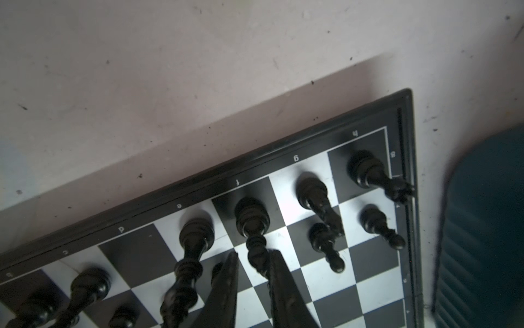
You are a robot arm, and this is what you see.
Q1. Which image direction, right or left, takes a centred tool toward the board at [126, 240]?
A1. Left.

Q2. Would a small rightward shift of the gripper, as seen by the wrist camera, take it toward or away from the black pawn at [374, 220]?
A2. Toward.

